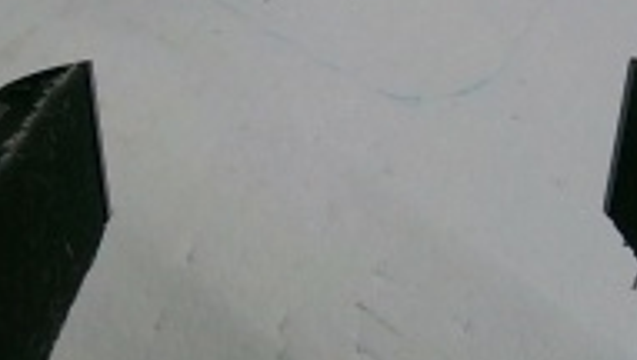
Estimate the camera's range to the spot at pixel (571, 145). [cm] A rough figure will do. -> 21 centimetres.
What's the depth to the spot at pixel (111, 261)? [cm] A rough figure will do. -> 17 centimetres, roughly.
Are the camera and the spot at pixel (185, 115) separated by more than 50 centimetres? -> nope
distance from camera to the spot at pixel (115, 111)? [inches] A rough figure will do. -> Around 8 inches.
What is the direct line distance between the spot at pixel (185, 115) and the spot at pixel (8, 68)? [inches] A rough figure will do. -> ~2 inches
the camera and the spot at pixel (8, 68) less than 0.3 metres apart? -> yep
